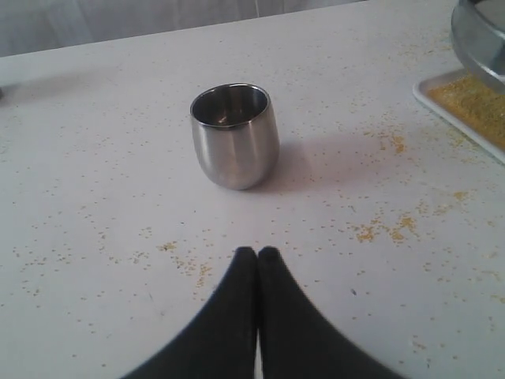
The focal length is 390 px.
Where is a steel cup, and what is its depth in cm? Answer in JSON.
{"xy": [234, 136], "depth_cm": 30.5}
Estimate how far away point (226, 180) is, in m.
0.34
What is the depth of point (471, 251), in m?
0.28
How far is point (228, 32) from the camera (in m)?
0.64
